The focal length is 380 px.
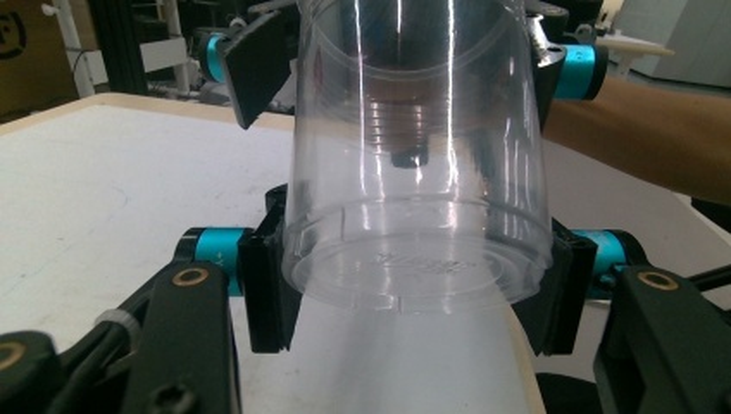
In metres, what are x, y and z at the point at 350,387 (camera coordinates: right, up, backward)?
(-0.008, -0.093, -0.193)

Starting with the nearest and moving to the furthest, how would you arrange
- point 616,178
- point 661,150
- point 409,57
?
point 409,57 → point 661,150 → point 616,178

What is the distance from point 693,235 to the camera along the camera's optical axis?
5.335 ft

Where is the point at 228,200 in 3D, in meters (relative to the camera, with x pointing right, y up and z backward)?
(-0.123, 0.006, -0.334)

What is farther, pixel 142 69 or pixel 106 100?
pixel 142 69

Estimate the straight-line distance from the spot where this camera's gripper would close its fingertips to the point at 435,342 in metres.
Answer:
0.136

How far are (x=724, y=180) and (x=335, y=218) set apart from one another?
1.118 feet

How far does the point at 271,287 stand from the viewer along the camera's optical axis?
0.084 meters

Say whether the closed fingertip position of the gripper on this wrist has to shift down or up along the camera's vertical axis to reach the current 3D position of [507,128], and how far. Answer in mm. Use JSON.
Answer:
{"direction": "up", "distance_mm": 24}

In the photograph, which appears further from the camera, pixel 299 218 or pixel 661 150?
pixel 661 150

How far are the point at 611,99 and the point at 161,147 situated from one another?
0.433 m

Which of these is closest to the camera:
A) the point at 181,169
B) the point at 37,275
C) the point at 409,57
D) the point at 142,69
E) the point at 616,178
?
the point at 409,57

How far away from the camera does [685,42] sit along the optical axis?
364.7 cm

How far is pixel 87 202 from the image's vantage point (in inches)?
12.10

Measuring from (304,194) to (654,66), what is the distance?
16.462ft

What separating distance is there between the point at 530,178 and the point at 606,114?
9.67 inches

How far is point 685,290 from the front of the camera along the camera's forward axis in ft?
0.224

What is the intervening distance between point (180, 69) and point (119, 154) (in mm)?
2413

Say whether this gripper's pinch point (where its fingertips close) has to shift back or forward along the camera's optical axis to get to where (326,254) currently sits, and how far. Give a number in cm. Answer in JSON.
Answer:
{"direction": "back", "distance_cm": 3.3}

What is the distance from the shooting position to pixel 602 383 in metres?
0.075

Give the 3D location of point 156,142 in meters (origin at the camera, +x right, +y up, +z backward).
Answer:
(-0.240, 0.074, -0.426)

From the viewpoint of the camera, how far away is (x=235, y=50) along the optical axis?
4.89 inches

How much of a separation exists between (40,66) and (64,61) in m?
0.128

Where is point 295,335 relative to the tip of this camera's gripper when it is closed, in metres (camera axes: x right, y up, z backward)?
(-0.050, -0.067, -0.104)

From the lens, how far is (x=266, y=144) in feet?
1.501

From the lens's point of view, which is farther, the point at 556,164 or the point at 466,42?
the point at 556,164

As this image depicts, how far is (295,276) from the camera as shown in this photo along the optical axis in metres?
0.085
